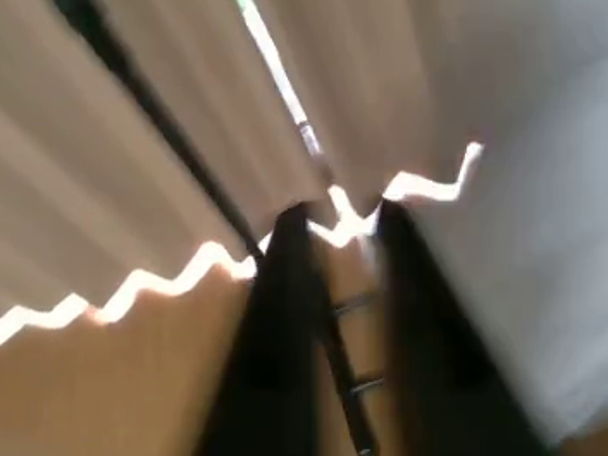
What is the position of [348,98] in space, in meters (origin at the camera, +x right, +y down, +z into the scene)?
(0.069, -0.201, 0.881)

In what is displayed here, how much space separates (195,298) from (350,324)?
1.083 feet

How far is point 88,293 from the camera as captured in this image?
3.832 ft

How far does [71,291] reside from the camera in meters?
1.150

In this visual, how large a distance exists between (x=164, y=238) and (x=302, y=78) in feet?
1.416

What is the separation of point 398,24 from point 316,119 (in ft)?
0.635

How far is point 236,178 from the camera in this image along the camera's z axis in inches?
38.23

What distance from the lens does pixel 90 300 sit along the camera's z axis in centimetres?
118.8

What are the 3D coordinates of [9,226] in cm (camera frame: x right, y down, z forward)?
(-50.5, -0.3, 94.7)

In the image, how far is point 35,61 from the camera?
712 millimetres

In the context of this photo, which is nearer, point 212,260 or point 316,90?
point 316,90

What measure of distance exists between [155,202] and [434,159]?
0.521m

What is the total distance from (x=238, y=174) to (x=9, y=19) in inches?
16.41

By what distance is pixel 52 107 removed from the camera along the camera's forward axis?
2.543 feet

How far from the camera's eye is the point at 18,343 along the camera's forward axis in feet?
4.075

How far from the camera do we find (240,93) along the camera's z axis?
2.749ft

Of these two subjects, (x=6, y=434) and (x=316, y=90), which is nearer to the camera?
(x=316, y=90)

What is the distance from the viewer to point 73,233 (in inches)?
39.39

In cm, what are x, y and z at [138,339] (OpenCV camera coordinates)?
(-34.4, 23.3, 114.9)

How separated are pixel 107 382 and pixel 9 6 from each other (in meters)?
0.746
